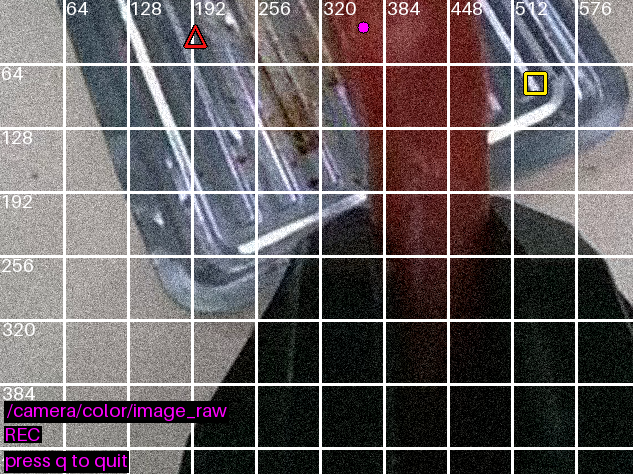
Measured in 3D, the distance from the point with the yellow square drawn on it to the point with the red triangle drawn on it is 0.102 m.
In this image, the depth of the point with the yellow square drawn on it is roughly 0.254 m.
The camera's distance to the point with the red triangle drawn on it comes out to 0.265 m.
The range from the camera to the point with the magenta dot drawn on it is 0.093 m.
